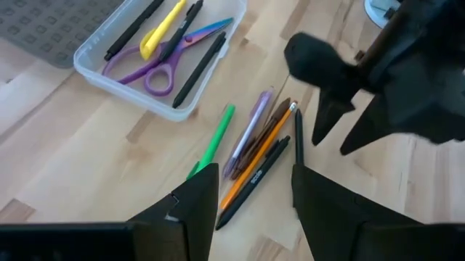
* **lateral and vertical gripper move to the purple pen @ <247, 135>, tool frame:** 0.01 m right / 0.05 m down.
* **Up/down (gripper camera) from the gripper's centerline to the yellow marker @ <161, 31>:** Up.
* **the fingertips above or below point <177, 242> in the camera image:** Above.
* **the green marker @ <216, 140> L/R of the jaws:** Left.
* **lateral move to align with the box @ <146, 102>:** 0.11 m left.
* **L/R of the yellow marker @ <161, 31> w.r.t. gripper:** Left.
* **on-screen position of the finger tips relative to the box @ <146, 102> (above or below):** Below.
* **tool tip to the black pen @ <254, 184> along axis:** 0.15 m.
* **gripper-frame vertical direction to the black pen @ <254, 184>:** Down.
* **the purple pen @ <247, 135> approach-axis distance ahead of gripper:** 0.20 m.
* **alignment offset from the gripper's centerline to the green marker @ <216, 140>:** 0.03 m left / 0.05 m down.
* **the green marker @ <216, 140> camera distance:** 0.30 m.
